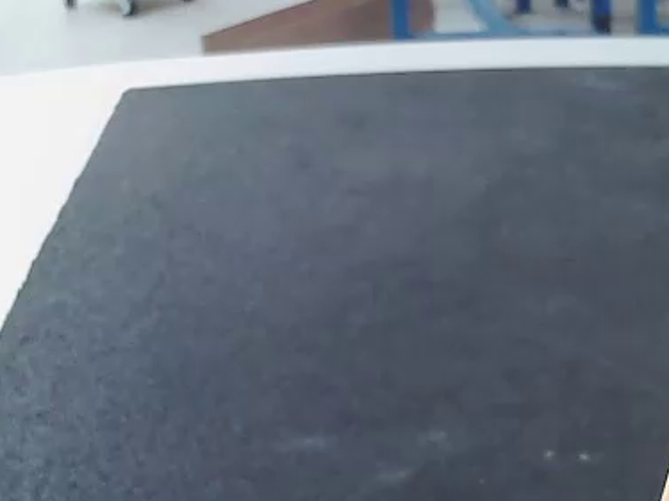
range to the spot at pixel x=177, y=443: 17.6 in
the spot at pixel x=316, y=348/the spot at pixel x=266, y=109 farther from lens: the spot at pixel x=266, y=109
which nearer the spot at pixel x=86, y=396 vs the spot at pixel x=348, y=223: the spot at pixel x=86, y=396
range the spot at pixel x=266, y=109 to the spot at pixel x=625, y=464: 21.6 in
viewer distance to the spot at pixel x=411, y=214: 25.9 in
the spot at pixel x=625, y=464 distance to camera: 16.3 in
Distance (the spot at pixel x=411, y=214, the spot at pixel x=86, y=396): 10.5 in
